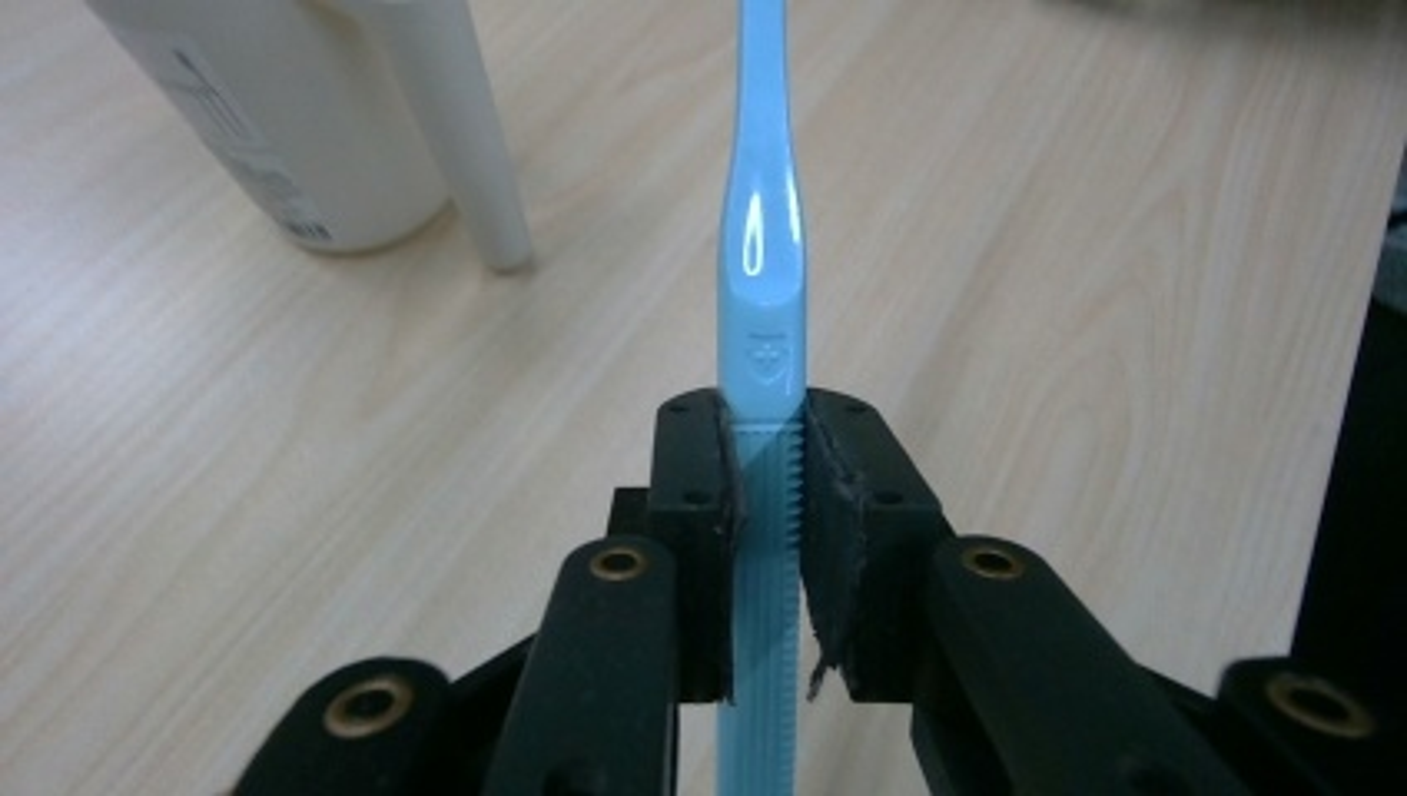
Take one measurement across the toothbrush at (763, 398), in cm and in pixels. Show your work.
Physical span ≈ 1.0 cm
Edge pixels: (725, 398), (801, 398)
Span in pixels = 801 - 725 = 76 px
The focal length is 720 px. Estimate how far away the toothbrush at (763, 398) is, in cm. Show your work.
Distance from the camera = focal length · physical span / span in pixels = 720 · 1.0 / 76 = 9.5 cm
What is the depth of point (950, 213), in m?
0.244
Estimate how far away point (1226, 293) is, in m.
0.226
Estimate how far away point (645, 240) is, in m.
0.242
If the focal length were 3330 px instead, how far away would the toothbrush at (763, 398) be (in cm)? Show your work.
Distance from the camera = focal length · physical span / span in pixels = 3330 · 1.0 / 76 = 43.8 cm
